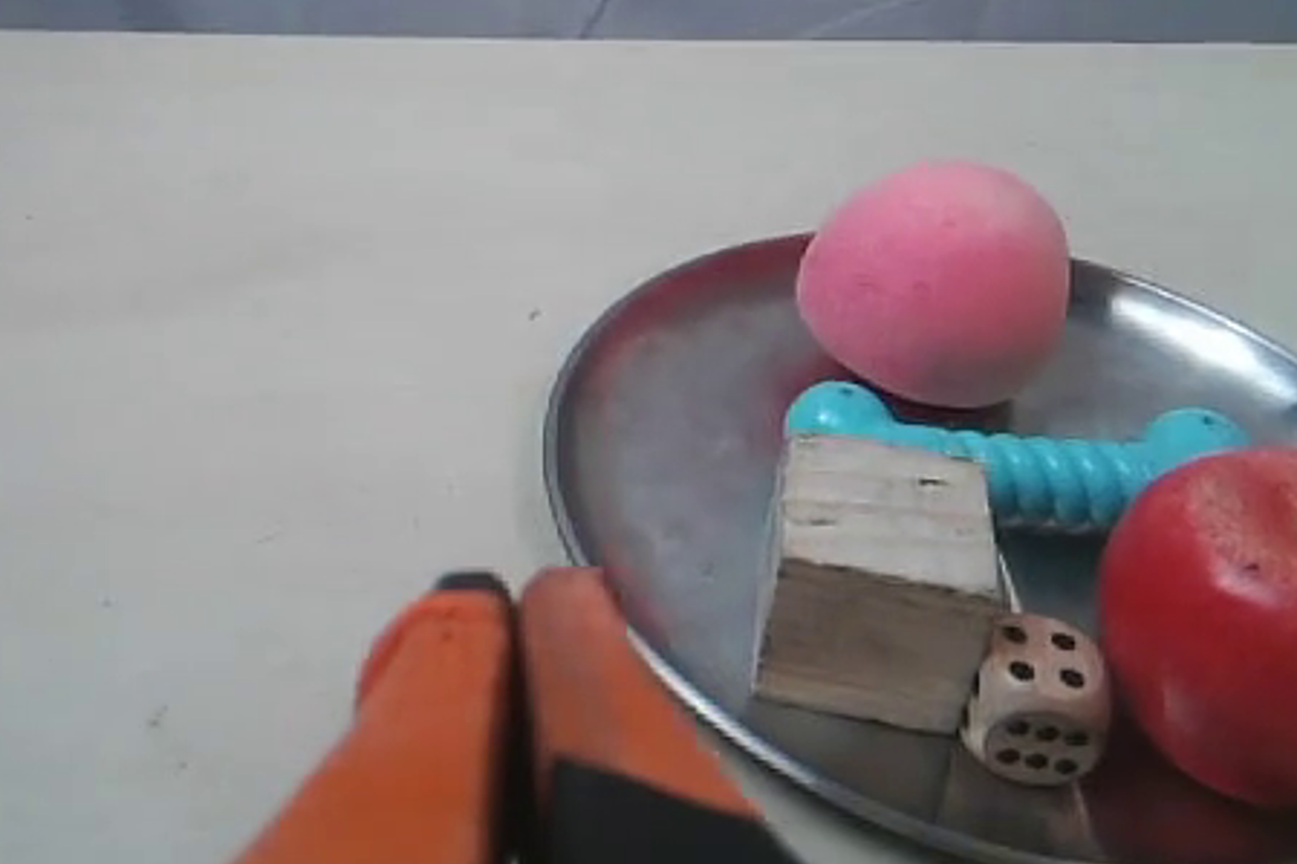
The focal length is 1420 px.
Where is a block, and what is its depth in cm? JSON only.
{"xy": [879, 596], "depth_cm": 33.1}
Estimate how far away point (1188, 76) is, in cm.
70.2
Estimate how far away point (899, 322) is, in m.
0.436
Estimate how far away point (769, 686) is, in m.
0.354
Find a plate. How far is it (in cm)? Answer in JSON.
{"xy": [668, 403], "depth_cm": 44.8}
